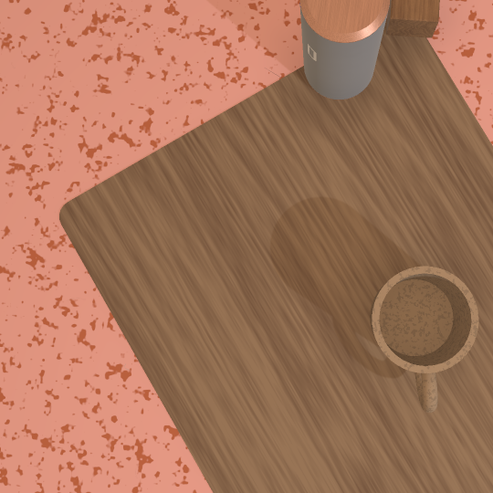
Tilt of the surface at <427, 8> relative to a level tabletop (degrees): 0
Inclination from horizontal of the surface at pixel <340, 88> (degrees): 90
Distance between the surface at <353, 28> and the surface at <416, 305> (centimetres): 21.3
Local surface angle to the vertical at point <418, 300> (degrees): 90
